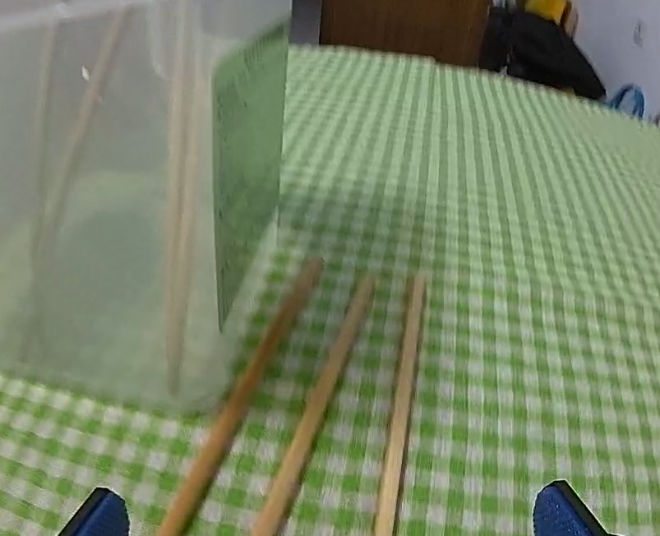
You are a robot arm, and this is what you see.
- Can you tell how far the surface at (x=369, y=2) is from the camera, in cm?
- 105.7 cm
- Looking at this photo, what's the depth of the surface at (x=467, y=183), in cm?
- 33.8 cm
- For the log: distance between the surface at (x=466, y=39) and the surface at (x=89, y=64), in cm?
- 112.2 cm
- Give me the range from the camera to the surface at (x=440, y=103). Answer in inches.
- 17.5 in
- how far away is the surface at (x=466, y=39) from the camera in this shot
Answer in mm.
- 1044 mm
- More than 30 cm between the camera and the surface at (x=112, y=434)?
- no
